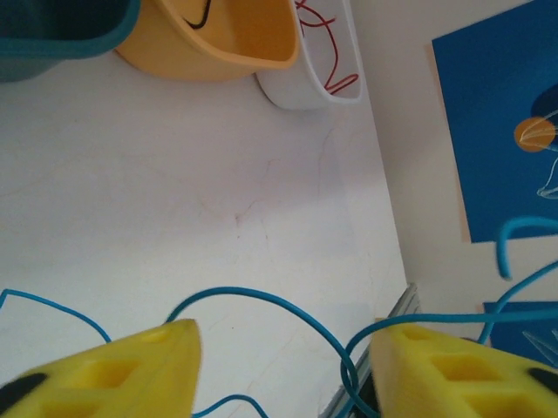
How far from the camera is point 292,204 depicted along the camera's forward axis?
1.210ft

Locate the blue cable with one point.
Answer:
[262,296]

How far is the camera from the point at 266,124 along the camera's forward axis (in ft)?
1.148

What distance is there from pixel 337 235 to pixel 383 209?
222 millimetres

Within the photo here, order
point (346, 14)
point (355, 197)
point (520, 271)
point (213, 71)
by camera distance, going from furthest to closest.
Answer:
point (520, 271), point (355, 197), point (346, 14), point (213, 71)

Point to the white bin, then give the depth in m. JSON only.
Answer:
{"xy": [296, 91], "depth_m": 0.331}

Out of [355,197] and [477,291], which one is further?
[477,291]

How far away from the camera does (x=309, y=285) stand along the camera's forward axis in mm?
371

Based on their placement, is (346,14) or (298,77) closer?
(298,77)

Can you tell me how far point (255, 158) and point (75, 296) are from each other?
7.67 inches

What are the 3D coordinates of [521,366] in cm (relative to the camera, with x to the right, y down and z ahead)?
(4.6, 3.0, 6.4)

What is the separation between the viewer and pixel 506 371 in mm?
63

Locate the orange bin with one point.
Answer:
[218,43]

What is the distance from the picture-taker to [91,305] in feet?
0.591

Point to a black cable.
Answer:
(205, 18)

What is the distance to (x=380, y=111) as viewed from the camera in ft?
2.411

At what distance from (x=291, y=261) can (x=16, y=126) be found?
9.90 inches

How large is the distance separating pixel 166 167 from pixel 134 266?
0.233ft

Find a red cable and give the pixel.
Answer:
(336, 56)

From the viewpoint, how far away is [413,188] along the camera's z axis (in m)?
0.727

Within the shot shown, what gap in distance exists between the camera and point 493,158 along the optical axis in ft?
2.130

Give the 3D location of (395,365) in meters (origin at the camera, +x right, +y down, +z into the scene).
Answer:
(0.025, 0.034, 0.074)
